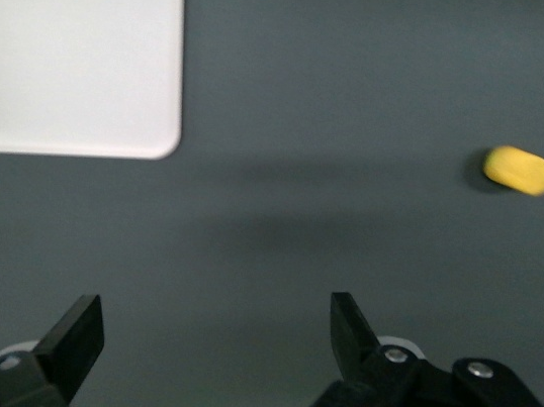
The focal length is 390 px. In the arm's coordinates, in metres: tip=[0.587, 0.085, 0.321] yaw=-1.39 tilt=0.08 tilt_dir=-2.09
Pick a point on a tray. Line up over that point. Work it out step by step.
Tray: at (48, 34)
Spot straight below the gripper: (214, 155)
Error right in the image ≈ -0.182 m
Error up in the image ≈ 0.143 m
Image right, in the arm's axes = (cos(yaw), sin(yaw)) = (cos(-1.39), sin(-1.39)) = (0.180, -0.984)
Image up, in the arm's axes = (-sin(yaw), cos(yaw)) = (0.984, 0.180)
Move = error right × image right + error up × image up = -0.182 × (0.180, -0.984) + 0.143 × (0.984, 0.180) = (0.108, 0.205) m
Goal = tip + move = (0.587, 0.085) + (0.108, 0.205) = (0.695, 0.290) m
Distance to move = √(0.108² + 0.205²) = 0.232 m
Lined up before the move (within 0.02 m)? 0.232 ≥ 0.02, so no
